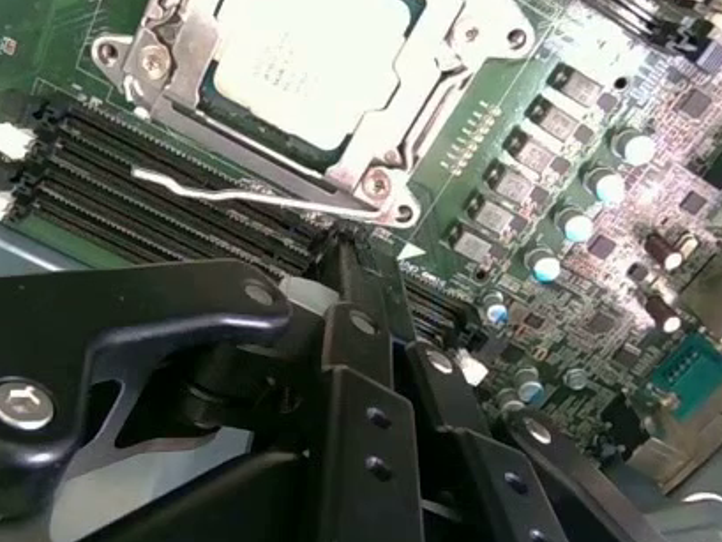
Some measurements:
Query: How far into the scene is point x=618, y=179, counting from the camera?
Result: about 20.4 cm
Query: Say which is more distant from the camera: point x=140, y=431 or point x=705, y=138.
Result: point x=705, y=138
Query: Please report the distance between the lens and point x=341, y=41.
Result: about 18.6 cm
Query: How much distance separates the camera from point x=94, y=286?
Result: about 9.4 cm
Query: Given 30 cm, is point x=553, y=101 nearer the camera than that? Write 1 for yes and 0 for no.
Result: 1
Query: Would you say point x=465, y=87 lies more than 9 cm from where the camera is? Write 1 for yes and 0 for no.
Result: 1
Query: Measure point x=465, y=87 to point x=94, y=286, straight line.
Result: about 13.0 cm
